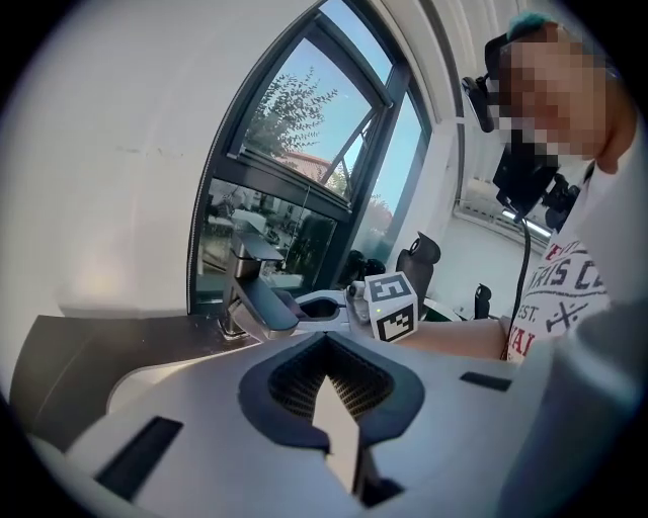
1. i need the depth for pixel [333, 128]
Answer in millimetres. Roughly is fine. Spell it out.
six hundred seventy-seven millimetres
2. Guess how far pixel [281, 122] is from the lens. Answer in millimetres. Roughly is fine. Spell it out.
five hundred five millimetres
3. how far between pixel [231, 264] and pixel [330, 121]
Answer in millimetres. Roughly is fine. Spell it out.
eight hundred sixty millimetres
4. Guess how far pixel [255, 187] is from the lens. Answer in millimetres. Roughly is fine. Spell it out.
five hundred fifteen millimetres
